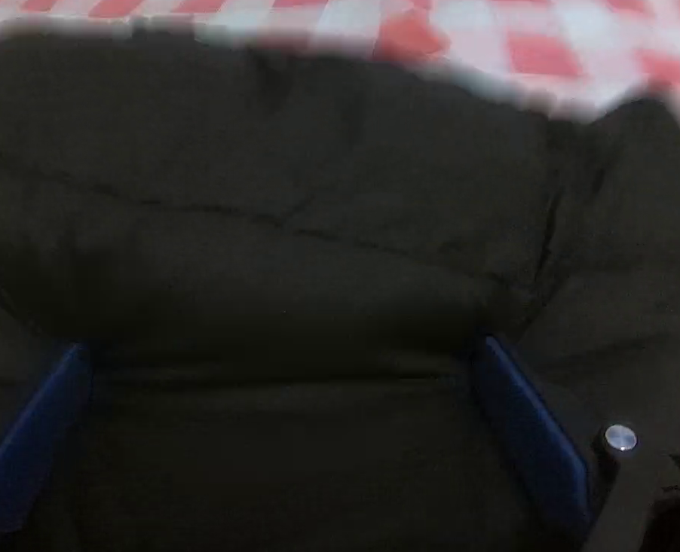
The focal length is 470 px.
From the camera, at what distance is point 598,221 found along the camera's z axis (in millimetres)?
141

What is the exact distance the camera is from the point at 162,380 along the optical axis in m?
0.122

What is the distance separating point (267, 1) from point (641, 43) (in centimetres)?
34.2

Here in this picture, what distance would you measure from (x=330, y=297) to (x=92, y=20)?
481 mm

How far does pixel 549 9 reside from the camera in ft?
1.052

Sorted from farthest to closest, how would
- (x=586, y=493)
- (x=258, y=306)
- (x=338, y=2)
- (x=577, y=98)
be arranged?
(x=338, y=2)
(x=577, y=98)
(x=258, y=306)
(x=586, y=493)

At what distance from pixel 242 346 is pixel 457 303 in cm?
6.1

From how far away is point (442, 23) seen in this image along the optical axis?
32.1 cm

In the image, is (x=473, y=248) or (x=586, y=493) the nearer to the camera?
(x=586, y=493)

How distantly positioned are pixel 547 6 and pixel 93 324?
407 millimetres

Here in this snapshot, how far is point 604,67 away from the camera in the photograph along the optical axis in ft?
0.892

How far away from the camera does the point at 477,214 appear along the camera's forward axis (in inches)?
5.17

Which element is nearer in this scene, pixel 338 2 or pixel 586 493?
pixel 586 493

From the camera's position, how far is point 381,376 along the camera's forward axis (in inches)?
5.10

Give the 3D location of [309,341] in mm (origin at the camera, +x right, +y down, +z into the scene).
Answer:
(-8, 18, 124)

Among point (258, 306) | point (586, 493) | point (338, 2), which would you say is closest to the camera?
point (586, 493)

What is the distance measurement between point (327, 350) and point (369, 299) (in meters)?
0.018

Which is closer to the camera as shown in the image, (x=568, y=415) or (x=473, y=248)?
(x=568, y=415)

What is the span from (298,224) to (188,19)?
0.370 metres

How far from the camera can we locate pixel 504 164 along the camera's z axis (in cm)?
13.6

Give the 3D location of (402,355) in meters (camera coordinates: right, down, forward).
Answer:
(0.018, 0.023, 0.129)

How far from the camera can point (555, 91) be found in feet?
0.878

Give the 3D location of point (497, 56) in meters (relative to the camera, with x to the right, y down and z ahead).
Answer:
(0.117, -0.151, 0.291)
